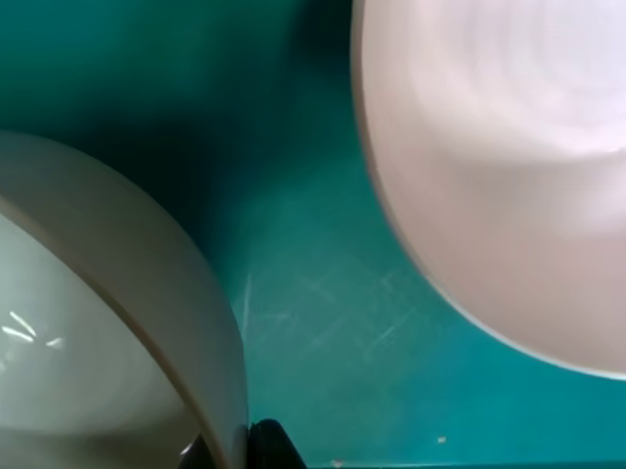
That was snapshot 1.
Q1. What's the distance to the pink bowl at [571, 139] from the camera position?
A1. approx. 128 millimeters

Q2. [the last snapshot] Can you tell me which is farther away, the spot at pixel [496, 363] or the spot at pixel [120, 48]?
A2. the spot at pixel [496, 363]

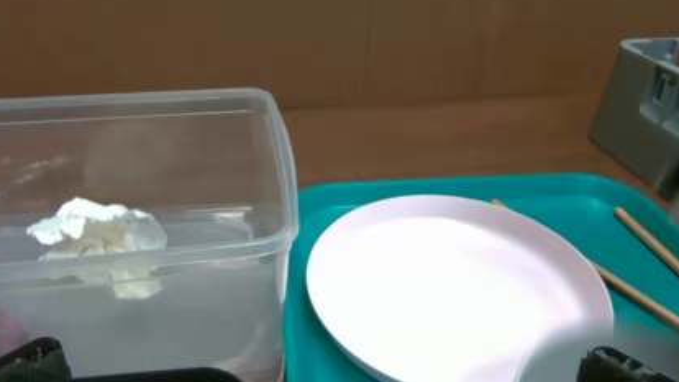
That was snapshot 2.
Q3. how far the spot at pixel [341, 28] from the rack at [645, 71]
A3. approx. 302 millimeters

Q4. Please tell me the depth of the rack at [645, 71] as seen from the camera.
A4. approx. 496 millimeters

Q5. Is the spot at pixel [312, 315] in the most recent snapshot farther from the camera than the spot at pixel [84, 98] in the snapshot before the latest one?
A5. yes

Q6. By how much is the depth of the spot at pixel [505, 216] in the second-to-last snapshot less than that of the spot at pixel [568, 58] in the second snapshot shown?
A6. 533 millimeters

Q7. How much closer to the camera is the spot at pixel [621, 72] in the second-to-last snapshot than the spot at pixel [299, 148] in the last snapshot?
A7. 411 millimeters

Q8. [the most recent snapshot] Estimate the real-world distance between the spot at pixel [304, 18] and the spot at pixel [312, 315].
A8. approx. 354 millimeters

